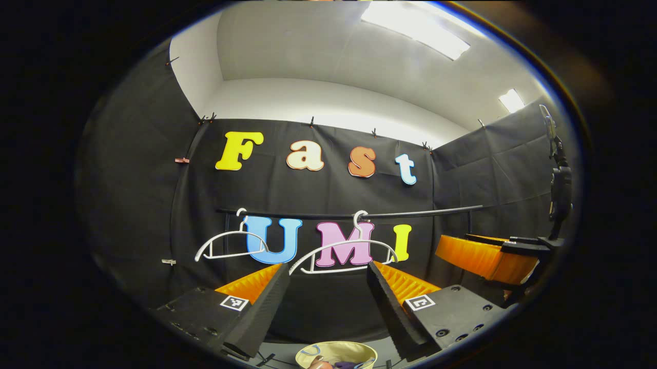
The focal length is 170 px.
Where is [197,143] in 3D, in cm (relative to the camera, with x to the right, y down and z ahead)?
(-95.6, -35.6, 89.1)

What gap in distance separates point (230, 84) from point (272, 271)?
3064mm

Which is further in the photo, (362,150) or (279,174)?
(362,150)

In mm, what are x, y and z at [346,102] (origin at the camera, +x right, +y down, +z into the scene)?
(263, -1320, 1983)

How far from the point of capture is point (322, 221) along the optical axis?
888 millimetres

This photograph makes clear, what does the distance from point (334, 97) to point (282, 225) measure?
2.04 metres

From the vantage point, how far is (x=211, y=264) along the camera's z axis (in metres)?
0.68

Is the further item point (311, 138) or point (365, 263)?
point (311, 138)

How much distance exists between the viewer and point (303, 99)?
1.90 metres

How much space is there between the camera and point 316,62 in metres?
1.72

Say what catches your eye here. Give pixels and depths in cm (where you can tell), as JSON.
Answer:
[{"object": "black rail", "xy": [410, 213], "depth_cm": 40.9}, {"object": "pale yellow hamper", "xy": [334, 351]}]

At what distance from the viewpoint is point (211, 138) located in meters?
0.93

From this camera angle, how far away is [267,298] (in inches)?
3.82

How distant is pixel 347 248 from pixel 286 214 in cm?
53.9

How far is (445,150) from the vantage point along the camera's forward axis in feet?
3.59

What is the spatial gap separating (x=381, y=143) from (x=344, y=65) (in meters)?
1.69

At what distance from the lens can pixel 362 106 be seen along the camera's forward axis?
6.518 feet
